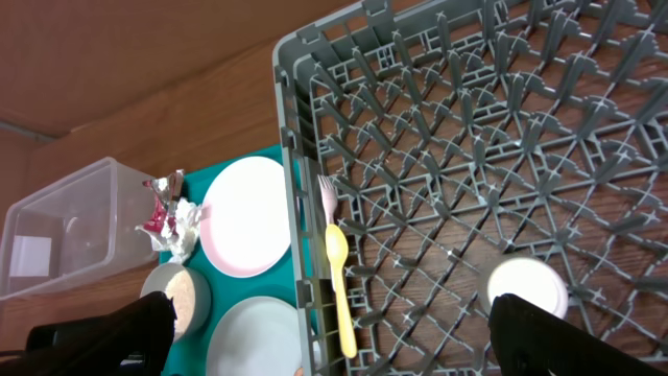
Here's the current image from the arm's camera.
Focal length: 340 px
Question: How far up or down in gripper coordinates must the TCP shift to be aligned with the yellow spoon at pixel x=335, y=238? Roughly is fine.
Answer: It's 16cm down in the gripper's frame.

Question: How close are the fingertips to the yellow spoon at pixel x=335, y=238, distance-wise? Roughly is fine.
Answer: Around 32cm to the yellow spoon at pixel x=335, y=238.

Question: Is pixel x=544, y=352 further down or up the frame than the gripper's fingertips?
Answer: In the frame, pixel x=544, y=352 appears further down.

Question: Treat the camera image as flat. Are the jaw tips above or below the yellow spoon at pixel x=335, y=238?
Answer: In the camera image, the jaw tips are below the yellow spoon at pixel x=335, y=238.

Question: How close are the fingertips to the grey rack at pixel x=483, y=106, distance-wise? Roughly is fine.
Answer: Around 40cm to the grey rack at pixel x=483, y=106.

